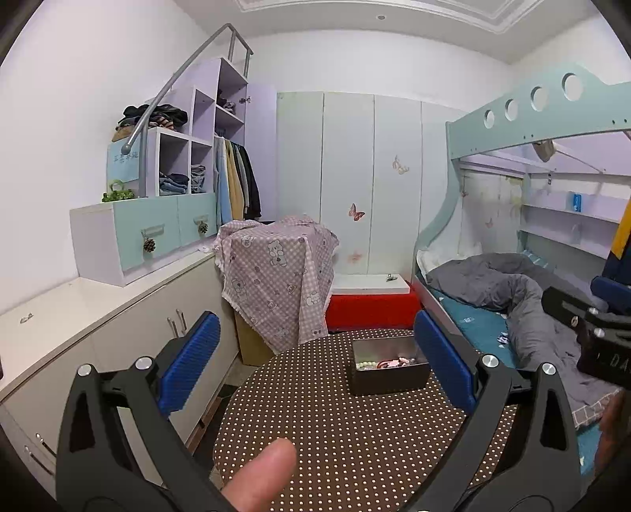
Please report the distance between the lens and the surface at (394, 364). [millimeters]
Its depth is about 423 millimeters.

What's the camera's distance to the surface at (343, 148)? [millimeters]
It's 1742 millimeters away.

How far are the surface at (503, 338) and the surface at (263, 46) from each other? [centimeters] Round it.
roughly 267 centimeters

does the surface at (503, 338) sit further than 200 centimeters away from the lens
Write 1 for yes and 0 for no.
0

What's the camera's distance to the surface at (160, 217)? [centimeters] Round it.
Somewhere near 83 centimeters.

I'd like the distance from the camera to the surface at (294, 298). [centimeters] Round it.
Approximately 119 centimeters.

